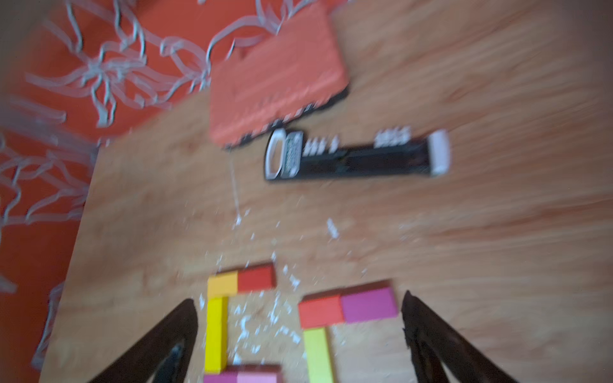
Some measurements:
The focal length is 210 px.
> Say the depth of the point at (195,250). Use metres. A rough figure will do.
Somewhere near 0.41 metres.
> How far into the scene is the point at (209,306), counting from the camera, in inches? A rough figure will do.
Roughly 14 inches.
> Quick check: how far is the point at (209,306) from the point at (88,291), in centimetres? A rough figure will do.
I'd say 40 centimetres.
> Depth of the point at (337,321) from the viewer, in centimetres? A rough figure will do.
Roughly 26 centimetres.
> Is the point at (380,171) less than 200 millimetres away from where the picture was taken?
No
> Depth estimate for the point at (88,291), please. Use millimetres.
I'd say 511 millimetres.
